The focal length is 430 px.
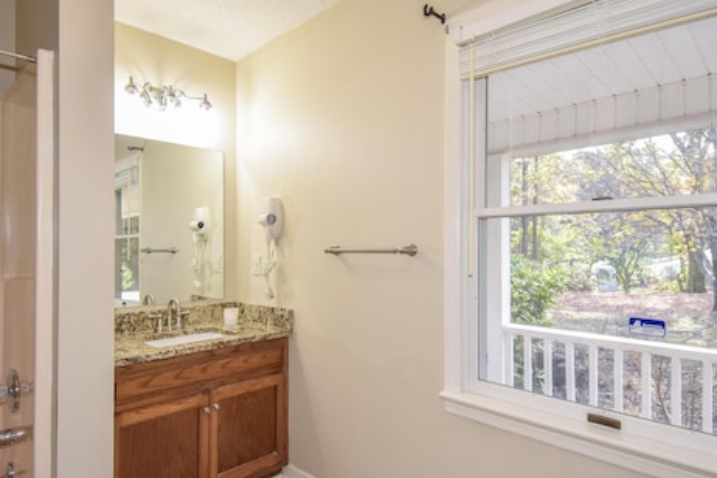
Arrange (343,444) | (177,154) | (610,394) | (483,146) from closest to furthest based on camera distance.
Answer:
(610,394), (483,146), (343,444), (177,154)

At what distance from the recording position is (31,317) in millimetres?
1300

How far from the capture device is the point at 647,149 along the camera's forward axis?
1.40 metres

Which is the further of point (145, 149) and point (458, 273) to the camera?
point (145, 149)

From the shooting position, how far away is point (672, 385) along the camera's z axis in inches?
54.8

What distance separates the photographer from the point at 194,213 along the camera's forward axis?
2.57 metres

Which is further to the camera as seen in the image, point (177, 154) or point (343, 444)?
point (177, 154)

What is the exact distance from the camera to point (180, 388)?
1.89m

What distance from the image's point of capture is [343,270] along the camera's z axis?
2.14 meters

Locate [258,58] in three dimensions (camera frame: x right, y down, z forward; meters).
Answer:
(-0.63, -1.11, 2.65)

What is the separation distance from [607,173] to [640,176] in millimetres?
90

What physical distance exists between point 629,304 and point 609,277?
0.11 m

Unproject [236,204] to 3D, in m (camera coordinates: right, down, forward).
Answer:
(-0.80, -0.22, 2.73)

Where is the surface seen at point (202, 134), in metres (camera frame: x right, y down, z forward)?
(-0.98, -0.64, 2.62)

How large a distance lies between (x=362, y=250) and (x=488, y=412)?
34.0 inches

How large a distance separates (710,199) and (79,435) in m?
2.13

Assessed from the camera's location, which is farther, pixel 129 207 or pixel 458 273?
pixel 129 207

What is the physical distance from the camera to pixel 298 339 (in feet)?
7.77

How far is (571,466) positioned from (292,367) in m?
1.46

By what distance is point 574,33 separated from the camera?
1.51 metres

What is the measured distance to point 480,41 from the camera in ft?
5.59

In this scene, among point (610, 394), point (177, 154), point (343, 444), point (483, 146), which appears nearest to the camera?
point (610, 394)

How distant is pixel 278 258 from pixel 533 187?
145 cm
